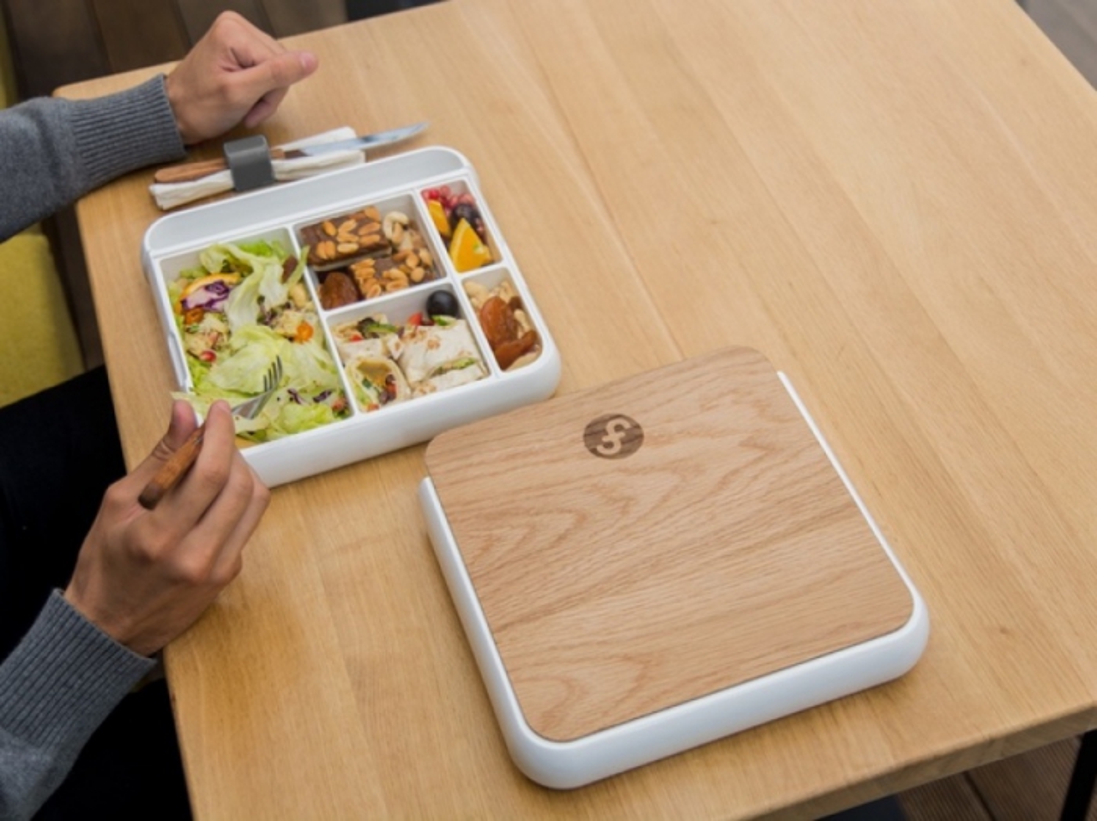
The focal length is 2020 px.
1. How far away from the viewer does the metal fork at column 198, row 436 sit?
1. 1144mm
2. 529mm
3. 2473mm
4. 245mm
1. 1144mm
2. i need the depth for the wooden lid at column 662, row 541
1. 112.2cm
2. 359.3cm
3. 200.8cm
1. 112.2cm
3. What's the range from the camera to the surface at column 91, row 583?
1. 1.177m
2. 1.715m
1. 1.177m
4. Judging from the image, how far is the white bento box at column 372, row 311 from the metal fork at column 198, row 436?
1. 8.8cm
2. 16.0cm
2. 16.0cm
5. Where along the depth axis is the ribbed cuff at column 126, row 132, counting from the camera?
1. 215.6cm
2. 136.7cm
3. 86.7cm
2. 136.7cm
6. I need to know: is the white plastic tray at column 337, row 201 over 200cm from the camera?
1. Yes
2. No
2. No
